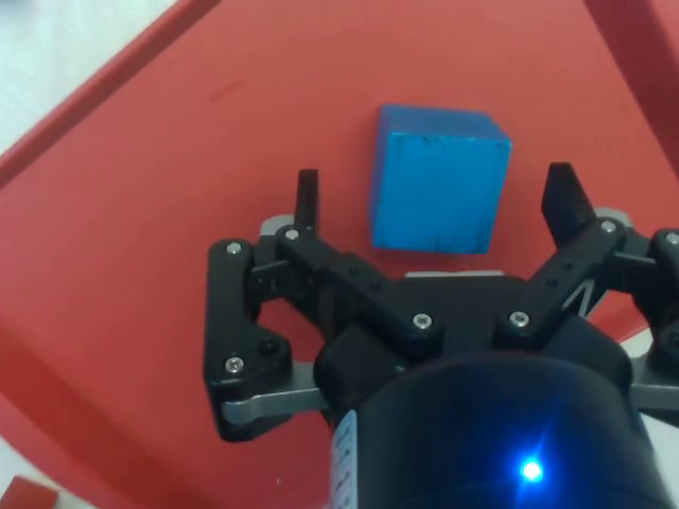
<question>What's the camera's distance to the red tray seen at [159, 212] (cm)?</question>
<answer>It's about 31.3 cm away.</answer>
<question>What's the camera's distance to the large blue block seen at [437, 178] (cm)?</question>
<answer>It's about 25.1 cm away.</answer>
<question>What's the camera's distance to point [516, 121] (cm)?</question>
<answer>It's about 29.5 cm away.</answer>
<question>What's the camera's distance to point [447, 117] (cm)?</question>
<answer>It's about 27.6 cm away.</answer>
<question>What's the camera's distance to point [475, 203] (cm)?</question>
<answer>It's about 25.7 cm away.</answer>
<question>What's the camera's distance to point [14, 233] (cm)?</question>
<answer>It's about 31.8 cm away.</answer>
